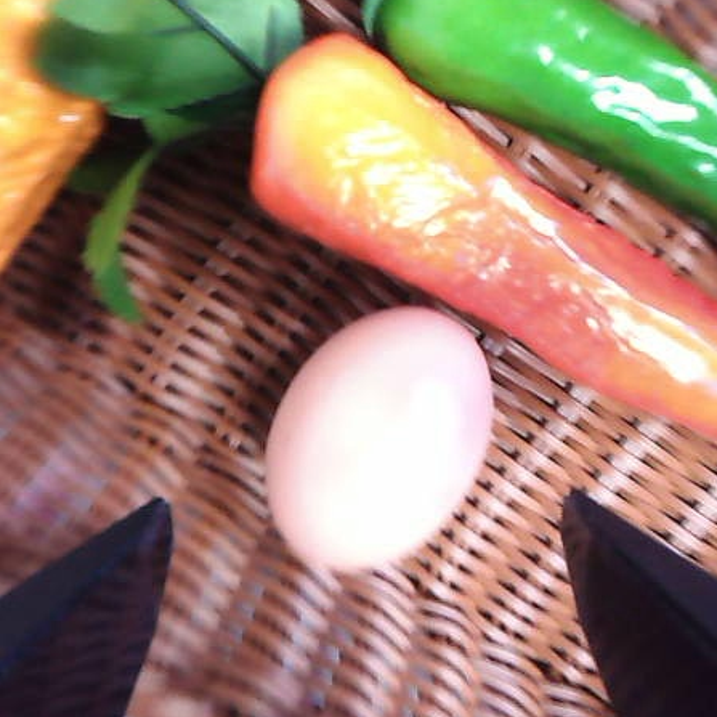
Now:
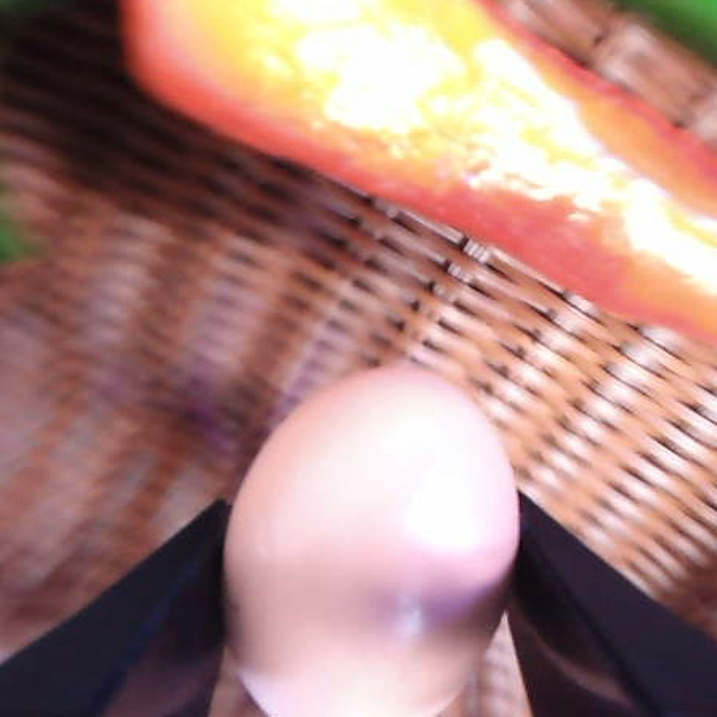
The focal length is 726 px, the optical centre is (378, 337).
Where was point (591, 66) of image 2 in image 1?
[581, 208]
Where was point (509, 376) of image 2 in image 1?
[520, 461]
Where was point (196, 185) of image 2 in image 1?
[274, 283]
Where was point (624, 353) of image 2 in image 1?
[622, 446]
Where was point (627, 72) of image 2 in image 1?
[610, 215]
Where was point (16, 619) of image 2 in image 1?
hidden
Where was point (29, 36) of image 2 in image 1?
[167, 168]
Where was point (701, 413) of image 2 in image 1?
[695, 507]
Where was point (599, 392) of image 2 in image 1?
[601, 481]
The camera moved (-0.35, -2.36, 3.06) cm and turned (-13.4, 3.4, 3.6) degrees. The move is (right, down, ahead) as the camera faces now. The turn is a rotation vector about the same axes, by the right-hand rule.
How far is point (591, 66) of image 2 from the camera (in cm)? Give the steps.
In image 1: (581, 208)
Lens distortion: small
Without the rotation = (581, 208) rotated by (13.4, -3.4, -3.6) degrees = (534, 13)
Disparity in x = 534 - 591 = -57 px
Pixels from centre = 534 - 378 = 156 px
Depth = (focal length * move right - pixels from centre * move ahead) / disparity = (726 * (-0.35) - 156 * 3.06) / (-57) = (-254.1 - 477.36) / (-57) = -731.46 / (-57) = 12.8 cm
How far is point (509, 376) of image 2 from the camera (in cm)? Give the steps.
In image 1: (520, 461)
Lens distortion: small
Without the rotation = (520, 461) rotated by (13.4, -3.4, -3.6) degrees = (476, 282)
Disparity in y = 282 - 376 = -94 px
Pixels from centre = 282 - 337 = -55 px
Depth = (focal length * move down - pixels from centre * move ahead) / disparity = (726 * (-2.36) - (-55) * 3.06) / (-94) = (-1713.36 - (-168.3)) / (-94) = -1545.06 / (-94) = 16.4 cm
